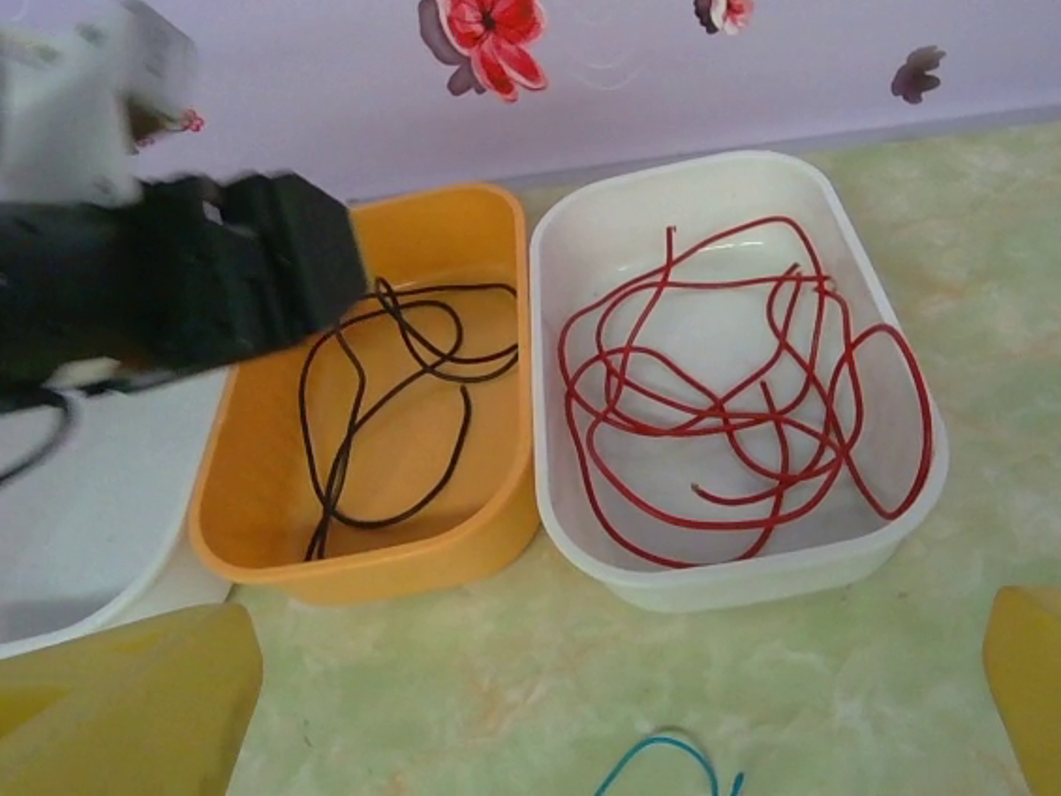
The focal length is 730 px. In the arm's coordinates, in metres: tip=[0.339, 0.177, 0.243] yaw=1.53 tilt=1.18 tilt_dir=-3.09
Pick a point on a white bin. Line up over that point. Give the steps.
White bin: pixel (752, 581)
Where the gripper would land: below the picture
Error right in the picture: about 0.014 m
Error up in the picture: about 0.083 m
Picture right, in the arm's axes = (cos(yaw), sin(yaw)) = (cos(1.53), sin(1.53)) = (0.041, 0.999)
Picture up, in the arm's axes = (-sin(yaw), cos(yaw)) = (-0.999, 0.041)
Move = error right * picture right + error up * picture up = 0.014 * (0.041, 0.999) + 0.083 * (-0.999, 0.041) = (-0.082, 0.017) m
Goal = tip + move = (0.339, 0.177) + (-0.082, 0.017) = (0.257, 0.194) m
Distance to move = sqrt((-0.082)^2 + 0.017^2) = 0.084 m
Lined up before moving (within 0.02 m)? 0.084 >= 0.02, so no
